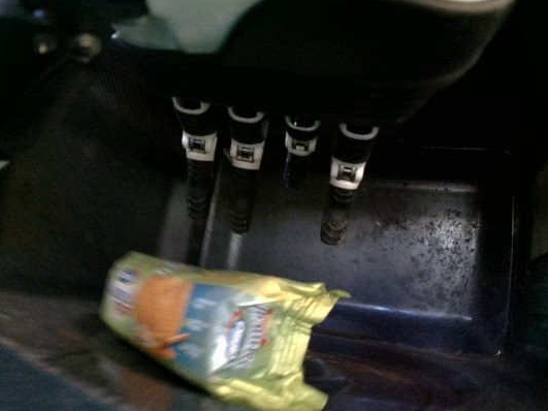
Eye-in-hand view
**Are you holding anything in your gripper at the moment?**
No, the gripper doesn't appear to be holding anything.

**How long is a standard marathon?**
About 42.2 kilometres.

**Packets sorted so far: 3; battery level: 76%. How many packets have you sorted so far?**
I have sorted 3 packets so far.

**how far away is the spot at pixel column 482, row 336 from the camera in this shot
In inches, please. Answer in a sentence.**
The camera is separated from the spot at pixel column 482, row 336 by 10.9 inches.

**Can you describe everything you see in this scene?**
A shiny yellow-green food packet with a round golden biscuit pictured on it lies in front of a dark, tray-like surface with a raised rim. Four dark, ribbed finger-like parts with pale bands hang down from a rounded black housing above it. The picture is dim and a little blurry.

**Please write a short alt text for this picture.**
A yellow-green snack packet lying near a dark tray, below four dark ribbed fingers with pale bands.

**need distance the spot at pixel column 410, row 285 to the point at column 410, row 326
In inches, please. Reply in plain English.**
Straight-line distance, the spot at pixel column 410, row 285 to the point at column 410, row 326: 1.4 inches.

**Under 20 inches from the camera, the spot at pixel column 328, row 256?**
yes

